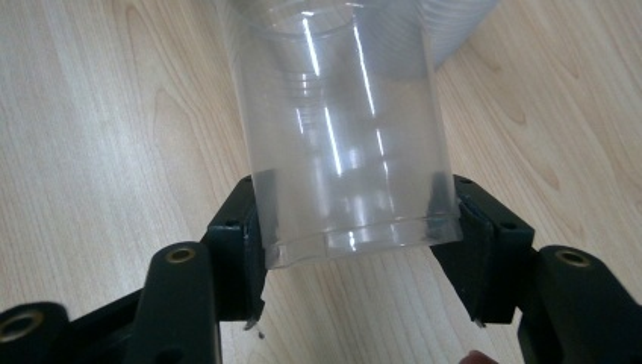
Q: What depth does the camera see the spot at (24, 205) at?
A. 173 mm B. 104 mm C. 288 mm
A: A.
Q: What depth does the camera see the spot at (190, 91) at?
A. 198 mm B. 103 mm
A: A.
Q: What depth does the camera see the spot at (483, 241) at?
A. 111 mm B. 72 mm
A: B.
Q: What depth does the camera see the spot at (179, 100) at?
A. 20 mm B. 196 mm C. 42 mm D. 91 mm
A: B.
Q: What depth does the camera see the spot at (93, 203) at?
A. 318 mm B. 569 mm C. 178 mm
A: C.
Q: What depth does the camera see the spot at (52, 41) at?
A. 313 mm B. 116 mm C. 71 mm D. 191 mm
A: D.
